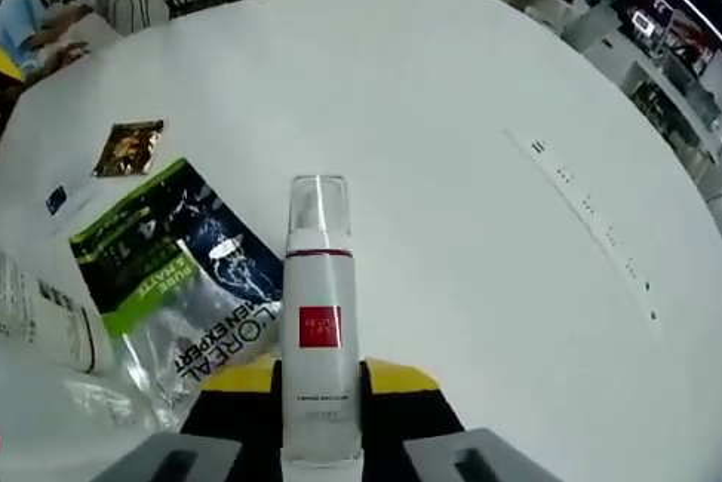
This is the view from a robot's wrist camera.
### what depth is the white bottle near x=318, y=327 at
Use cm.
10.9

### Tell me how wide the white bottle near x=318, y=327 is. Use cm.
2.8

